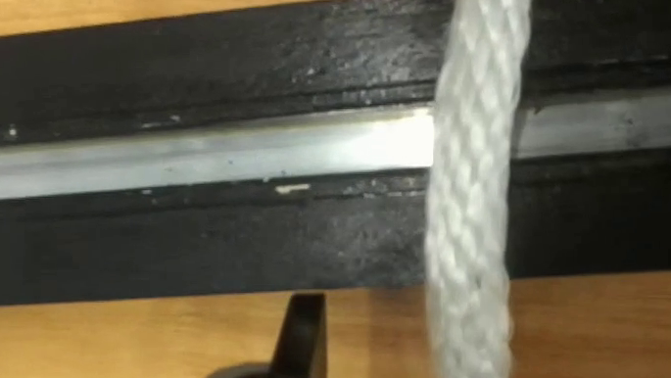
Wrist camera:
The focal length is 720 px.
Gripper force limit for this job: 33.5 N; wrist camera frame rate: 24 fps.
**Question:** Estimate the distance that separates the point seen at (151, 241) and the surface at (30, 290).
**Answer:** About 34mm.

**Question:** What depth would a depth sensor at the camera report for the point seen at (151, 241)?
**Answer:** About 177mm.

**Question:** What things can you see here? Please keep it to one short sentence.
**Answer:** A white braided rope, a long black piece with a shiny silver strip along it, a dark object at the bottom edge, and a wood-coloured surface.

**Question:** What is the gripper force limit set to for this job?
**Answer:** 33.5 N

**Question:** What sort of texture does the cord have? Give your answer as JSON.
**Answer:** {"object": "cord", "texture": "braided"}

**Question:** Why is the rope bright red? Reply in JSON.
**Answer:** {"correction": "The rope is not red; it is white."}

